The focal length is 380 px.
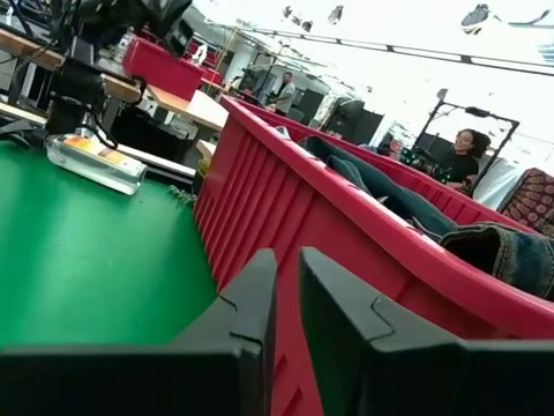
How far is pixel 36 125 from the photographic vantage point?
2.131 ft

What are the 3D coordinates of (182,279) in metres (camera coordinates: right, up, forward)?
(-0.120, -0.090, 0.467)

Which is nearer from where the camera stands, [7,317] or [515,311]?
[515,311]

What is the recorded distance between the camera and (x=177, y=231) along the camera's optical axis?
0.595 metres

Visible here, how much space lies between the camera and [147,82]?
7.631ft

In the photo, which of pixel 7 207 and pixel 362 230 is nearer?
pixel 362 230

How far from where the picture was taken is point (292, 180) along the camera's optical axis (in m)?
0.323

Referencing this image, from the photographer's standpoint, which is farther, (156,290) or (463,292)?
(156,290)

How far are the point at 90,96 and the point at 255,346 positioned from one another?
689 millimetres

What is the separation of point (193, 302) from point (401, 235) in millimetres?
304

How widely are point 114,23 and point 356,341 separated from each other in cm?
60.4

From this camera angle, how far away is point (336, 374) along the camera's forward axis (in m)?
0.077

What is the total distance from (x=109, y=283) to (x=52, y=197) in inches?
7.93

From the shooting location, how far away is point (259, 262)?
92 millimetres

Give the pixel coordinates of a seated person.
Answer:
(466,156)

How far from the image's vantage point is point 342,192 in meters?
0.242

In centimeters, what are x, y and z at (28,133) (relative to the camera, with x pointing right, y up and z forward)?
(-43.2, 12.9, 61.2)

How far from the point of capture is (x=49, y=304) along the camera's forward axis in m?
0.319
